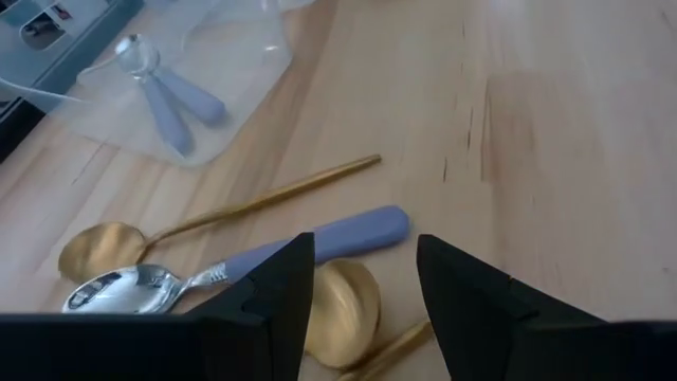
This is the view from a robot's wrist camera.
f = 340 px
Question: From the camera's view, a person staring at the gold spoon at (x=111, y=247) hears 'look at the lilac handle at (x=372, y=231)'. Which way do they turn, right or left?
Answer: Right.

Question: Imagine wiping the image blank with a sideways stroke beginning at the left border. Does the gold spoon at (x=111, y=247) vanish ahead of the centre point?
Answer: Yes.

